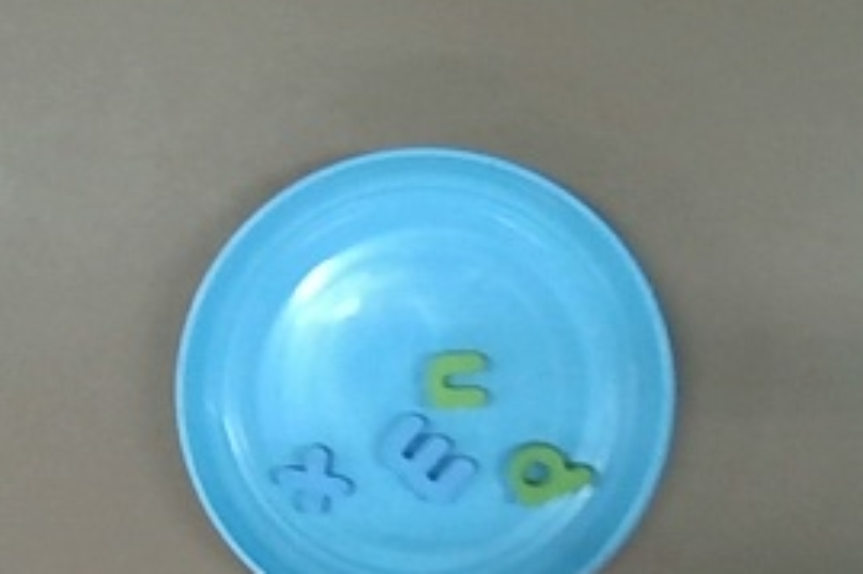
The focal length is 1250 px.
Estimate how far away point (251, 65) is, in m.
0.519
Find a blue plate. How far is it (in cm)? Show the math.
Position in the image: (428, 363)
Endpoints: (178, 392), (672, 392)
Apparent span = 672 - 178 = 494 px
Actual span: about 20.0 cm
Distance from the camera = focal length * actual span / apparent span = 1250 * 20.0 / 494 = 50.6 cm
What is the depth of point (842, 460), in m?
0.519
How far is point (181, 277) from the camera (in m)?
0.534
